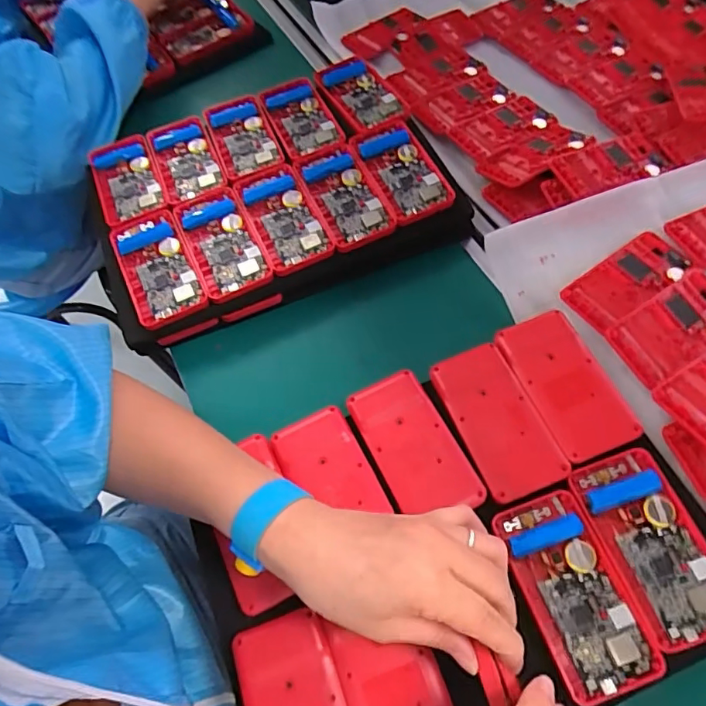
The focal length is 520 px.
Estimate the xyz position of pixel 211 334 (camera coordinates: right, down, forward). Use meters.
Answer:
(-0.132, -0.018, 0.487)

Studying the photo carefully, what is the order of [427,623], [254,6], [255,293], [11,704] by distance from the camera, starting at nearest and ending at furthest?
1. [11,704]
2. [427,623]
3. [255,293]
4. [254,6]

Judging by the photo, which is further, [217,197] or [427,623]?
[217,197]

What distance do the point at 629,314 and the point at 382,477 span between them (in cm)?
24.5

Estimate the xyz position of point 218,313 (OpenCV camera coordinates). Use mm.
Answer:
(-121, -35, 470)

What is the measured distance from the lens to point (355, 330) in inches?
19.59

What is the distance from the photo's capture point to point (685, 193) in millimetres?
497

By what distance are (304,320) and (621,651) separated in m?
0.348

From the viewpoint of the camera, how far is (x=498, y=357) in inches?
16.63

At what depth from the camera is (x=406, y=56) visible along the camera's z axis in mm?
633

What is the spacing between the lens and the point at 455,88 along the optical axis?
1.989 feet

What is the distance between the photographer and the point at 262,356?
1.591 feet

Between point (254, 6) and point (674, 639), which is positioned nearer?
point (674, 639)

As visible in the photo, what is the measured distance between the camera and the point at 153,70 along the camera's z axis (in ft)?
2.185

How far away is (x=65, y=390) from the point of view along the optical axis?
1.112ft

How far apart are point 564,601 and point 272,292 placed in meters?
0.334

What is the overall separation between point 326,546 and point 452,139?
0.459m

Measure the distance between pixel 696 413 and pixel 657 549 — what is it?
0.114 m

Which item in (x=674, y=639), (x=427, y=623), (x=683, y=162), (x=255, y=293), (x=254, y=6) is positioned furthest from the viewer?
(x=254, y=6)

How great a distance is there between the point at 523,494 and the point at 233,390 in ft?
0.867

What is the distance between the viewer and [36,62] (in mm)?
507

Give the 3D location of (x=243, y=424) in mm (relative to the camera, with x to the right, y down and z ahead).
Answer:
(-100, 66, 476)
